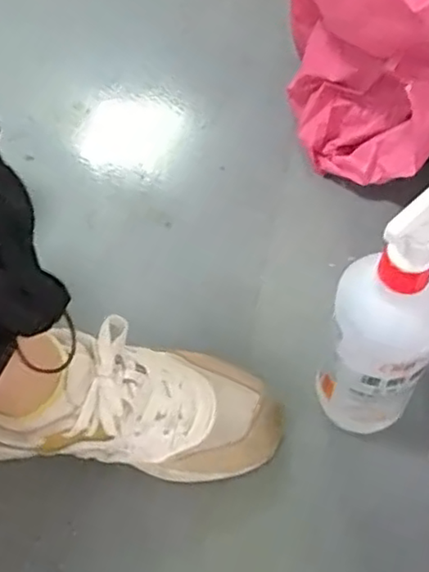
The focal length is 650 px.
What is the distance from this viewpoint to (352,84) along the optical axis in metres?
0.618

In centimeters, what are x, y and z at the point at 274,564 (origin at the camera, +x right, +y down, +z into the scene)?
(4.4, 19.7, 48.6)

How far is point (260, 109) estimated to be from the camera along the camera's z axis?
1.033 meters

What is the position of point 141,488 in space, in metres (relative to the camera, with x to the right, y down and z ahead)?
(-0.054, 0.150, 0.512)

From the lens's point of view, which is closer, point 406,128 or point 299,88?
point 406,128

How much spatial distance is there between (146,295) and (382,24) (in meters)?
0.320

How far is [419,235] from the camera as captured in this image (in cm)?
35.2

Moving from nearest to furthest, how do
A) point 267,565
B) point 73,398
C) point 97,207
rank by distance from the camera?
point 73,398 → point 267,565 → point 97,207

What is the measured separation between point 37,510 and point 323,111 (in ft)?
1.473

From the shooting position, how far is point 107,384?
452 mm

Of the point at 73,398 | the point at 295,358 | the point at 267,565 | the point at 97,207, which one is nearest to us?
the point at 73,398

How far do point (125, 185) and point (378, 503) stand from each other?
38.6 cm

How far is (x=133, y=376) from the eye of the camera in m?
0.476

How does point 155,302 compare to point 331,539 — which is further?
point 155,302

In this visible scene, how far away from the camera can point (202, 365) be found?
1.719ft

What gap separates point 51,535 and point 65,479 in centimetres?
3.8

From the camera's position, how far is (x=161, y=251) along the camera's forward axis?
25.44 inches

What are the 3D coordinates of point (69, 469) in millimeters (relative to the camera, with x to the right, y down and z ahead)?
(-108, 137, 517)

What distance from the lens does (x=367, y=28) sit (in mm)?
537

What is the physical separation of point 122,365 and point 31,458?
109mm

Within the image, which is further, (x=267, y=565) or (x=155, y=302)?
(x=155, y=302)

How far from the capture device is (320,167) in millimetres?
672

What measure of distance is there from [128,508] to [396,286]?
0.267 meters
